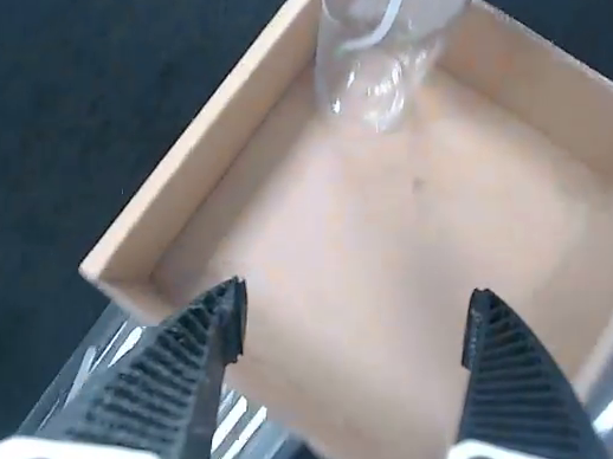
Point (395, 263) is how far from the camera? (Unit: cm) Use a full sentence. The camera is separated from point (395, 263) by 22.4 cm.
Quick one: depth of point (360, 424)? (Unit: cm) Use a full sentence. Seen from the camera, point (360, 424) lies at a depth of 22.0 cm.
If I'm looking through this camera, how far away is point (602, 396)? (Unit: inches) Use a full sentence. The z-distance from the camera to point (602, 396) is 7.7 in.
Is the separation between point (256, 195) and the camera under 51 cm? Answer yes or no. yes
